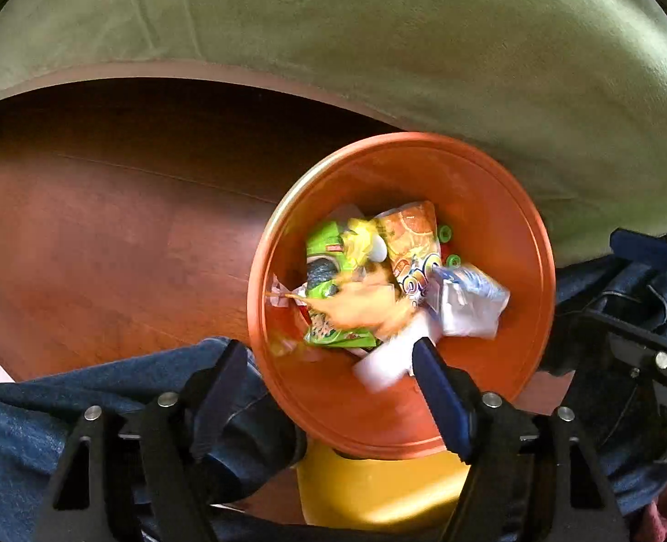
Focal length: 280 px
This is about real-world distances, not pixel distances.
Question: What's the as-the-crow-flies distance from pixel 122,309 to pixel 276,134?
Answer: 41.6 cm.

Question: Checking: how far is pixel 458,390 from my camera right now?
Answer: 8.3 cm.

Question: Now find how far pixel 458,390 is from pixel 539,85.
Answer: 14.7 cm.

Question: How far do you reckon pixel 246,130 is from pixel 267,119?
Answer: 4.2 cm.

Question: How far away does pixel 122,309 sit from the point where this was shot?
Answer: 40.4 cm.

